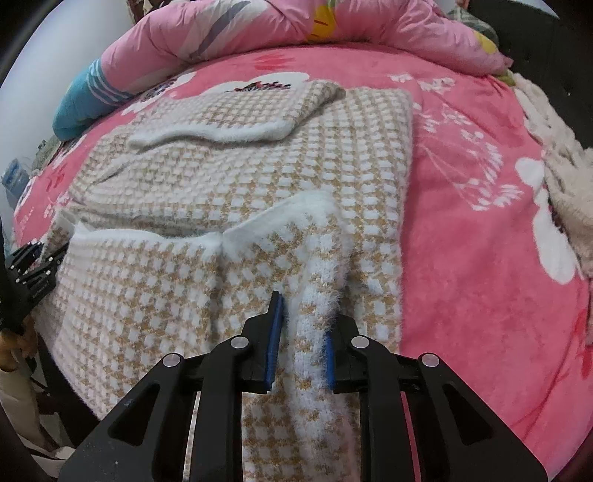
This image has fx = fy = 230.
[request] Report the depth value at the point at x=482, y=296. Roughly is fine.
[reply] approx. 0.14 m
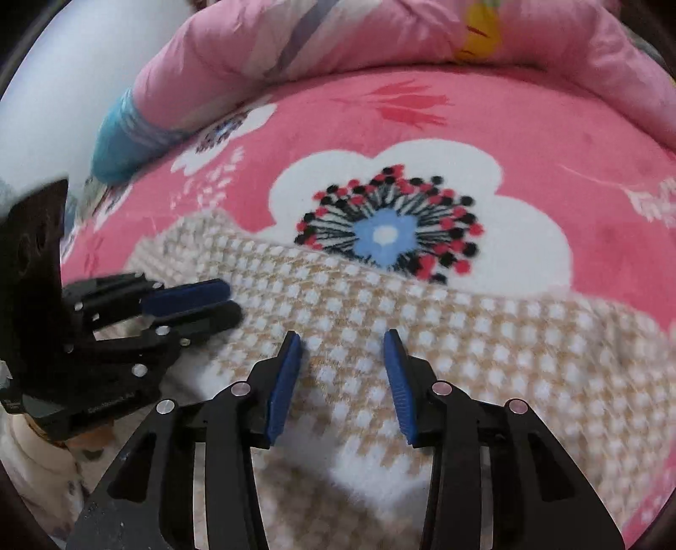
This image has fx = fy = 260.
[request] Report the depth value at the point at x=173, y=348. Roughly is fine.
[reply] approx. 0.10 m
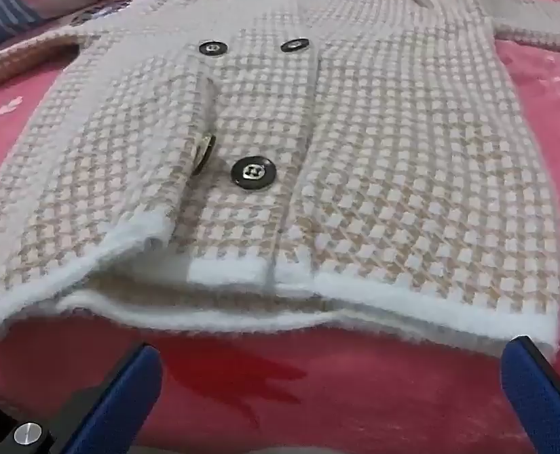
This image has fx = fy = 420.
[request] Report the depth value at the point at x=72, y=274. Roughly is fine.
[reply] approx. 0.21 m
